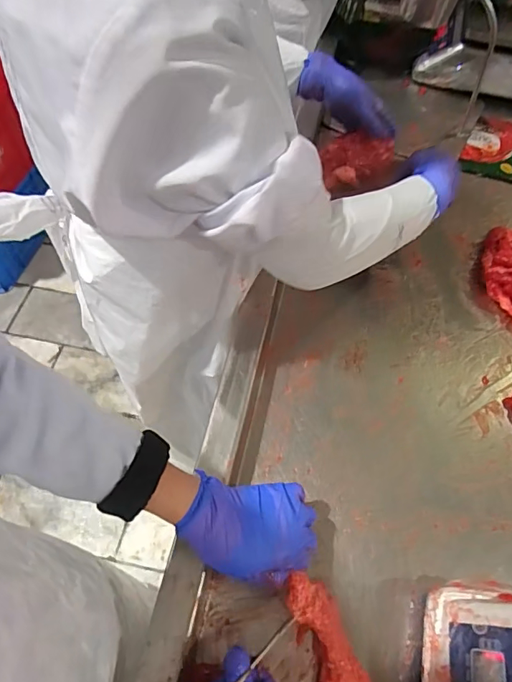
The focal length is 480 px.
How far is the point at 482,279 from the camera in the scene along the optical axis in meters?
0.706

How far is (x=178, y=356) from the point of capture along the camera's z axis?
0.746 meters

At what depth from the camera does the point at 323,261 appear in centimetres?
46.9

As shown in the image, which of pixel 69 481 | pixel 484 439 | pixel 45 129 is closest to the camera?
pixel 69 481

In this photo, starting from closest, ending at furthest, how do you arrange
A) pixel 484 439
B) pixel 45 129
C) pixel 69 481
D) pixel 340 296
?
pixel 69 481, pixel 45 129, pixel 484 439, pixel 340 296

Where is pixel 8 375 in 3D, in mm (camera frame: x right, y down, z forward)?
(-181, 26, 356)

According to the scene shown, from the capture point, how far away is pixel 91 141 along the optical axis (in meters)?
0.391

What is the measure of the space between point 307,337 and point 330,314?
5.4 cm

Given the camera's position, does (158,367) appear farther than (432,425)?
Yes

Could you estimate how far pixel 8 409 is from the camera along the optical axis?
35.6 cm

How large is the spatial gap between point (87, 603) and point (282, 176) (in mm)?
391

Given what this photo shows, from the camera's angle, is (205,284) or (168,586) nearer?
(168,586)

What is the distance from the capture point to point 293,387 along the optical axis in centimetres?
60.5

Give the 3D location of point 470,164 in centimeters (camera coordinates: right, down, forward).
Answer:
(38.1, -31.0, 85.0)

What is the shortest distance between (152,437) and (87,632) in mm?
162

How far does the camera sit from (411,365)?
62.6 cm

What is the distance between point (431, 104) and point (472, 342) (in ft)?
1.766

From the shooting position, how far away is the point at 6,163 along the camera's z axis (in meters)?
1.557

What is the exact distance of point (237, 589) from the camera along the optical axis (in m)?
0.480

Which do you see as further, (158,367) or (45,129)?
(158,367)

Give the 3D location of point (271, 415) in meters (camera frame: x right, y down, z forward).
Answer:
(0.020, 0.093, 0.580)

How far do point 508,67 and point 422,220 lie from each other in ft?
1.975

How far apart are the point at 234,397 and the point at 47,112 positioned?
0.328 metres
